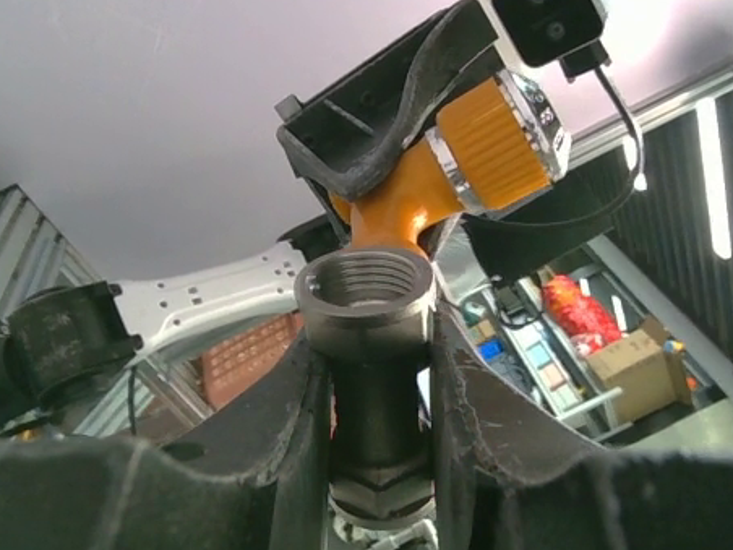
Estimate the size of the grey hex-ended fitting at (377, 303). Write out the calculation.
Actual span ~ 2.4 cm
Opposite edges: (299, 307), (434, 301)
Span in pixels = sqrt((434 - 299)**2 + (307 - 301)**2) = 135 px
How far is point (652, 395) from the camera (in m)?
4.419
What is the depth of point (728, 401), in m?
4.324
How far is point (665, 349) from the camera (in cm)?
430.2
